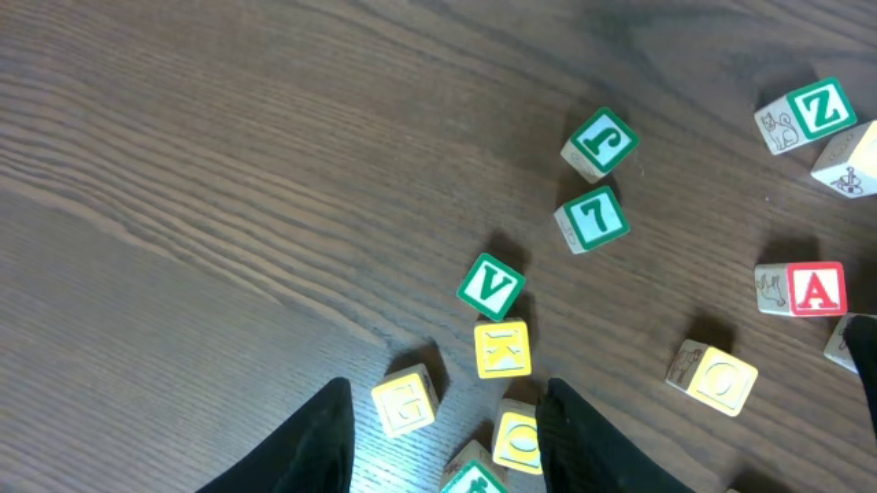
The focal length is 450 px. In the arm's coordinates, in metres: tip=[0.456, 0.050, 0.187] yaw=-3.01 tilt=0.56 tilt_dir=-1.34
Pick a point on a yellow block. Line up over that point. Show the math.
Yellow block: pixel (500, 337)
Going straight down, the gripper lands at: (458, 329)
Error right in the image ≈ 0.025 m
Error up in the image ≈ -0.001 m
Image right, in the arm's axes = (cos(yaw), sin(yaw)) = (cos(-3.01), sin(-3.01)) = (-0.991, -0.131)
Image up, in the arm's axes = (-sin(yaw), cos(yaw)) = (0.131, -0.991)
Move = error right · image right + error up · image up = 0.025 · (-0.991, -0.131) + (-0.001) · (0.131, -0.991) = (-0.025, -0.002) m
Target = tip + move = (0.456, 0.050) + (-0.025, -0.002) = (0.431, 0.048) m
Length of the move = √((-0.025)² + (-0.002)²) = 0.025 m
Lined up already (within 0.02 m)? 0.025 ≥ 0.02, so no
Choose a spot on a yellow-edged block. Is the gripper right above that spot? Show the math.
Yellow-edged block: pixel (403, 395)
Going straight down, the gripper lands at: (458, 329)
Error right in the image ≈ -0.031 m
Error up in the image ≈ -0.035 m
Image right, in the arm's axes = (cos(yaw), sin(yaw)) = (cos(-3.01), sin(-3.01)) = (-0.991, -0.131)
Image up, in the arm's axes = (-sin(yaw), cos(yaw)) = (0.131, -0.991)
Move = error right · image right + error up · image up = -0.031 · (-0.991, -0.131) + (-0.035) · (0.131, -0.991) = (0.026, 0.039) m
Target = tip + move = (0.456, 0.050) + (0.026, 0.039) = (0.482, 0.089) m
Length of the move = √(0.026² + 0.039²) = 0.047 m
Lined up (within 0.02 m)? 0.047 ≥ 0.02, so no
